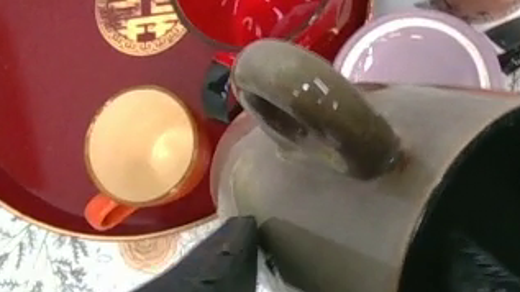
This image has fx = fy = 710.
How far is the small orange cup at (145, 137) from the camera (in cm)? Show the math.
True size ~ 6.4 cm
Opposite edges: (140, 88), (153, 207)
Size in pixels = sqrt((153 - 140)**2 + (207 - 88)**2) = 120 px
Depth = focal length * true size / size in pixels = 710 * 6.4 / 120 = 37.9 cm
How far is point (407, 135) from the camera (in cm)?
12.5
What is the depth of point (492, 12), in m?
0.392
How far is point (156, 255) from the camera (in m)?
0.426
